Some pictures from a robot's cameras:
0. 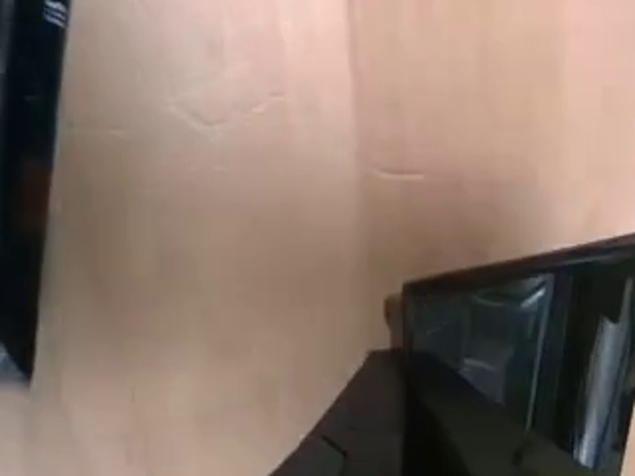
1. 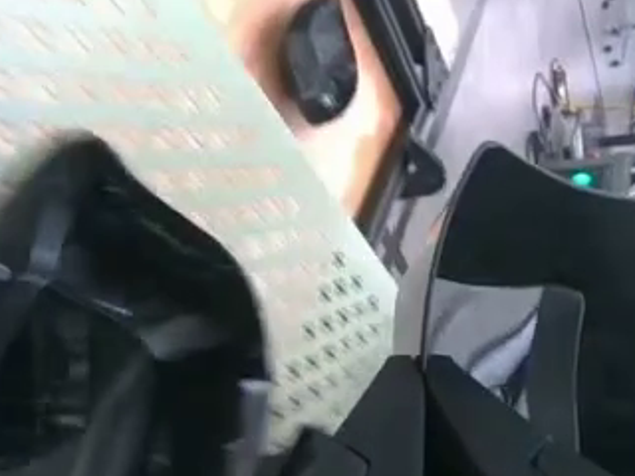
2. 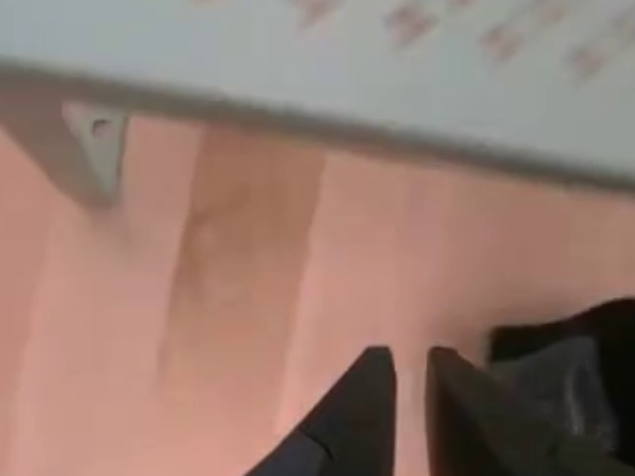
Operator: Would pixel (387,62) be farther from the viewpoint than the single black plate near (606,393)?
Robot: no
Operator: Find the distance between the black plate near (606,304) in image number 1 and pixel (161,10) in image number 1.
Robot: roughly 13.8cm
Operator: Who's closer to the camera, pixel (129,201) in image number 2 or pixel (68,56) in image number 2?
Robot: That's pixel (68,56) in image number 2.
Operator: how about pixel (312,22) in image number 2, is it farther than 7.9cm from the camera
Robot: yes
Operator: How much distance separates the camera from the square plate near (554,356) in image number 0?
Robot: Maybe 12.4cm.
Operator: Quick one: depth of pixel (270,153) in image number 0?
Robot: I'd estimate 11.6cm.
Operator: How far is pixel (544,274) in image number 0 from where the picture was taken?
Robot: Estimated at 12.2cm.
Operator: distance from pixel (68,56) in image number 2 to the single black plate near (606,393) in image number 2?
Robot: 25.1cm or so.
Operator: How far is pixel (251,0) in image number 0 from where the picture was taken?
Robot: About 10.9cm.
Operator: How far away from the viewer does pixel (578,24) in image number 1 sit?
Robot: Depth: 448.6cm.
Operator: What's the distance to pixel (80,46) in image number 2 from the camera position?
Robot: It's about 9.6cm away.
